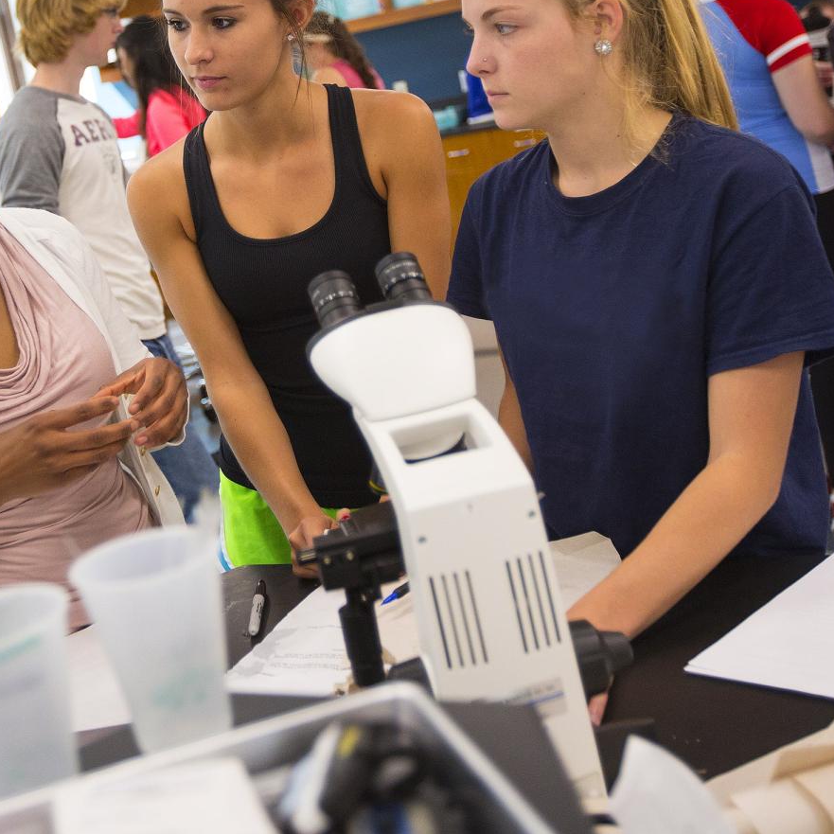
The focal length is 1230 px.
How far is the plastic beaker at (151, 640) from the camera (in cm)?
63.4
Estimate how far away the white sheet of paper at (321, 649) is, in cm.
118.0
